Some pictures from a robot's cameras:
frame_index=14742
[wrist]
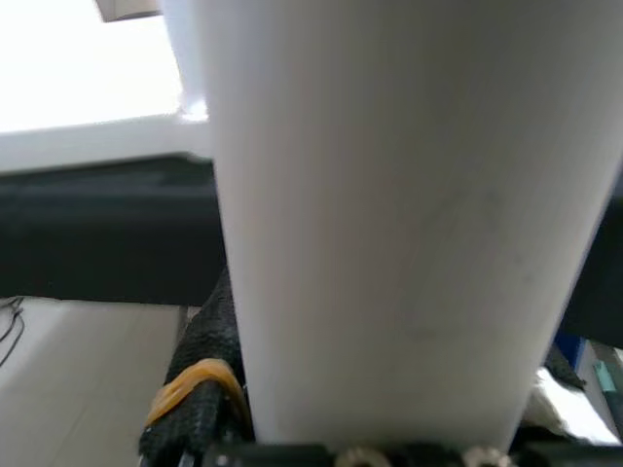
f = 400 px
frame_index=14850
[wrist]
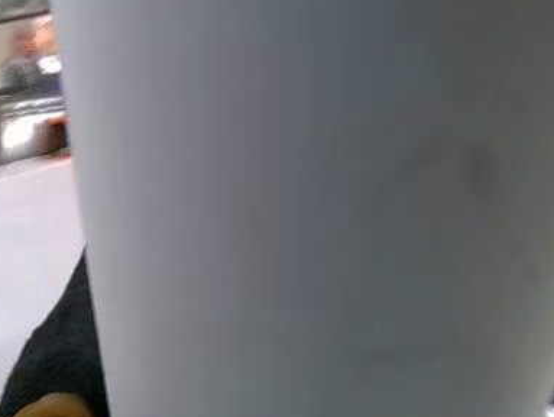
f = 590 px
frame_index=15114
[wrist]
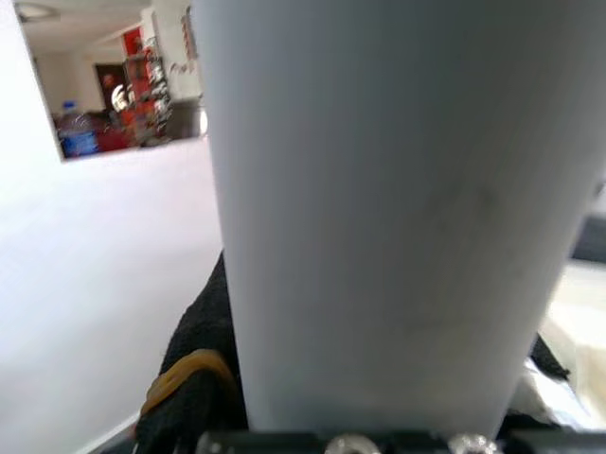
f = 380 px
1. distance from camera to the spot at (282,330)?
63 mm
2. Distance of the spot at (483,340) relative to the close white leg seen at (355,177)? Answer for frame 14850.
24 mm
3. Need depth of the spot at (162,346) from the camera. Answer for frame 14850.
65 mm
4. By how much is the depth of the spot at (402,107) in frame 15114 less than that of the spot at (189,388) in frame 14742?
22 mm
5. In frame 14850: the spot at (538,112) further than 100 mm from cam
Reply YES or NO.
NO
